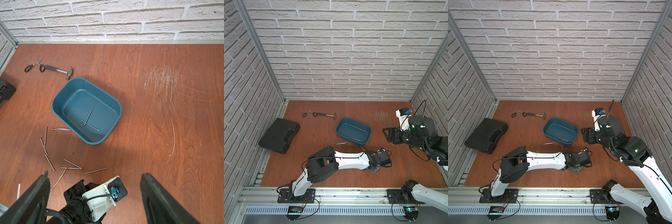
### Estimate the distance that separates the storage box @ [81, 97] and the nails @ [96, 170]. In metres, please.
0.266 meters or so.

### Using depth, how far is the desktop @ [155, 145] from the spot at [48, 53]? In metres, please.
It's about 0.650 meters.

### Relative to the camera, is the spot at [65, 103] farther off than the desktop @ [155, 145]?
yes

### hey which is further back, the storage box @ [81, 97] or the nails @ [96, 170]
The storage box is farther.

### Depth ordering question: the spot at [35, 109] in front of the spot at [141, 139] relative to the camera?
no

### If I drew a straight line from the spot at [32, 86] to the spot at [141, 139], how long would it be? In metres, please.
Straight line: 0.524 meters.

### How far apart, point to point, are the spot at [8, 74] and the spot at [65, 103]? In metres, please.
roughly 0.395 meters

### Tell me how far into the scene the spot at [8, 74] sits, measured from the camera. In metres, please.
Depth: 0.596 meters.

